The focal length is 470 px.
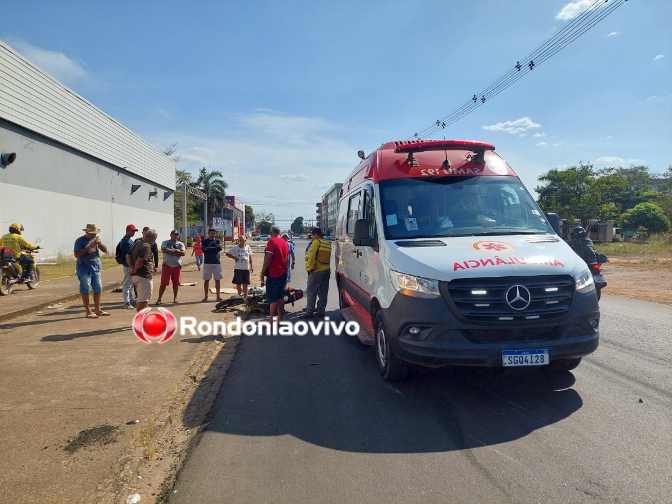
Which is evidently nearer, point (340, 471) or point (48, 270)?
point (340, 471)

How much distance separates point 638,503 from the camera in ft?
9.48

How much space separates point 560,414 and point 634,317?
6.21 meters

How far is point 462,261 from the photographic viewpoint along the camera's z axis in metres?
4.46

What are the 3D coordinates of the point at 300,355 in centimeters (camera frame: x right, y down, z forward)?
(-49, 143, 654)

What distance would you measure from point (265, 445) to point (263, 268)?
184 inches

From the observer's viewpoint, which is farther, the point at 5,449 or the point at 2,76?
the point at 2,76

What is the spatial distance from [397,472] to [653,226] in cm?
5227

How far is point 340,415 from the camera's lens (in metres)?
4.36

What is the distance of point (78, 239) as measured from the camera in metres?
8.46

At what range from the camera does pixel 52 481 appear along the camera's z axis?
3209mm

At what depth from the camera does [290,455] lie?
3613mm

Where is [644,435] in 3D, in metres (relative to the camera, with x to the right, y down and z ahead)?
(2.49, 1.48, 3.82)

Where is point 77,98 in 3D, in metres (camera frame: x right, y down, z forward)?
(-12.68, -7.52, 23.25)

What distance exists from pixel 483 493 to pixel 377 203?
348 centimetres

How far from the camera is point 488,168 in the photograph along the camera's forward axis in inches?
236

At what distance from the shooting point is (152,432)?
4.04 m

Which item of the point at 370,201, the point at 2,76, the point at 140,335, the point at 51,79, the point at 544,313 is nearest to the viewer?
the point at 544,313

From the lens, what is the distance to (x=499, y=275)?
14.1 ft

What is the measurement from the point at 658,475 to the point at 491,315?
1.63m

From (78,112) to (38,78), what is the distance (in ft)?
10.5

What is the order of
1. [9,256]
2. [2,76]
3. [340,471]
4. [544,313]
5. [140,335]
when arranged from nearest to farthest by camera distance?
1. [340,471]
2. [544,313]
3. [140,335]
4. [9,256]
5. [2,76]

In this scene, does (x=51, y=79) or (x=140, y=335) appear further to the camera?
(x=51, y=79)
